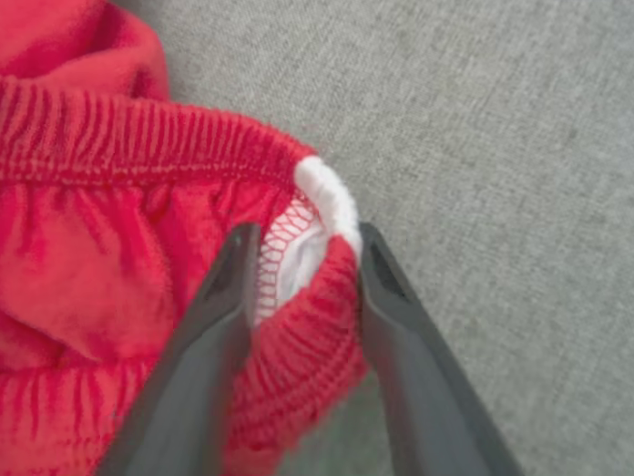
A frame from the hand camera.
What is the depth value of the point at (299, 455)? 0.095 m
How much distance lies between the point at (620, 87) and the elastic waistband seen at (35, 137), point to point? 0.133 m
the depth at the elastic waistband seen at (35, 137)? 0.094 m
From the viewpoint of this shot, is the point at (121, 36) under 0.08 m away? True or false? false
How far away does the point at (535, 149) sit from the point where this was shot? 0.099 m
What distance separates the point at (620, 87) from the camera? 0.099 m
